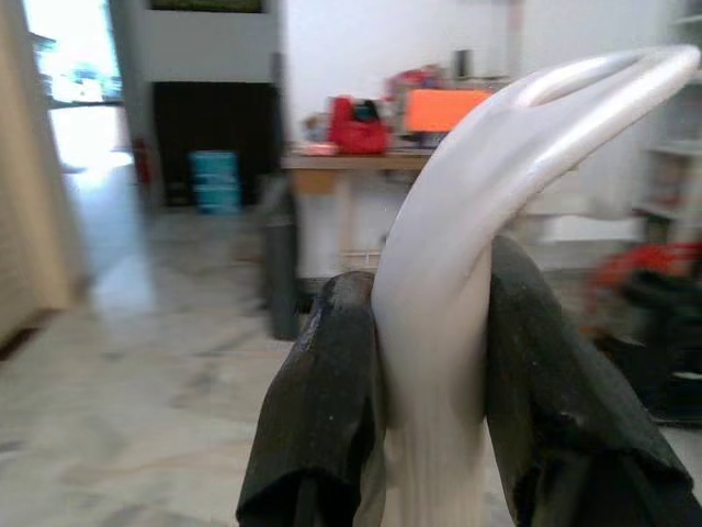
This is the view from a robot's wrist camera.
**Question:** Tell me the distance from the camera to the point at (297, 366). I need it in cm. Just the number.
**Answer:** 6.2

**Question:** How far is the point at (446, 315) from me, looking through this camera? I need it in cm. Just the number.
**Answer:** 6.6

**Question:** What's the depth to the point at (500, 104)? I need it in cm. Just the number.
**Answer:** 6.9

**Question:** Along the viewing direction, how far away is the point at (483, 339)? I need it in cm. Just the number.
**Answer:** 7.1

